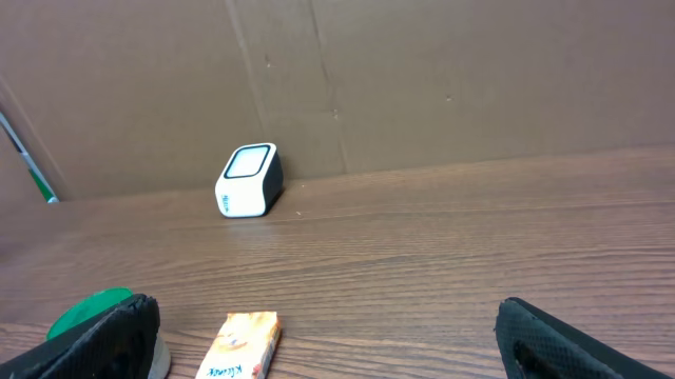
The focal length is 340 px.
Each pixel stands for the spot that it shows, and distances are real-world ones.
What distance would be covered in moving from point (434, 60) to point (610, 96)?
0.876ft

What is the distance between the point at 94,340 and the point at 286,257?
0.39 m

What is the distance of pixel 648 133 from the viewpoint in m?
0.52

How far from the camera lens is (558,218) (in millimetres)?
410

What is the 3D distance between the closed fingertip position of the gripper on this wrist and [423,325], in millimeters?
248

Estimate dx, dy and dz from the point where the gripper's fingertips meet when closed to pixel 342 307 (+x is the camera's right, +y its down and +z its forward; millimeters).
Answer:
(8, 88, 256)

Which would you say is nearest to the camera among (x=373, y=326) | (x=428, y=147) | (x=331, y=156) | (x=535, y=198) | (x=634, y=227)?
(x=373, y=326)

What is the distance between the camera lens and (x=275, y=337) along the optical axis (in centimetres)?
31.3

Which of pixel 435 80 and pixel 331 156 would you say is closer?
pixel 435 80

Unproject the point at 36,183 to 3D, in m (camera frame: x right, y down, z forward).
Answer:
(-0.817, -0.012, 0.928)

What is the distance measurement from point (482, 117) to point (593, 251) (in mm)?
283

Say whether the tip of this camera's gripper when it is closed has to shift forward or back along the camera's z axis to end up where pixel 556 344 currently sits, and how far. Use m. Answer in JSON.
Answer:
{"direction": "back", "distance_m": 0.024}

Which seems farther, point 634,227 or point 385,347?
point 634,227

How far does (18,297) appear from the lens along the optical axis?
49.5 centimetres

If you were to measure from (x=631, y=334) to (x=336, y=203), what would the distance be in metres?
0.39

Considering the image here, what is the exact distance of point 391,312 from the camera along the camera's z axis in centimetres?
33.3

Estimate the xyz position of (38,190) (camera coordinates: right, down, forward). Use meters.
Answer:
(-0.819, 0.005, 0.937)

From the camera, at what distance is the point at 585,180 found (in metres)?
0.47

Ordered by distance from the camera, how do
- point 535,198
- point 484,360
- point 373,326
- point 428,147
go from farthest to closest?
point 428,147
point 535,198
point 373,326
point 484,360

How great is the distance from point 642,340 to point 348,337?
230 mm

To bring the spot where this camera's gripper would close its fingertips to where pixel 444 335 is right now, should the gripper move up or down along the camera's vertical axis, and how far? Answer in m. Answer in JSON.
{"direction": "down", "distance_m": 0.094}

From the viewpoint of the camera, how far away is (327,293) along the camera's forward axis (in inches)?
14.73

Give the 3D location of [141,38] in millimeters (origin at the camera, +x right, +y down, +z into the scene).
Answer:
(-366, -285, 644)

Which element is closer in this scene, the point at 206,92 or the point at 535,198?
the point at 535,198

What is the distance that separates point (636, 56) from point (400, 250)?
441 mm

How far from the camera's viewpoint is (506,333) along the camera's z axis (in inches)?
3.58

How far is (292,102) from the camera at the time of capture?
63.1cm
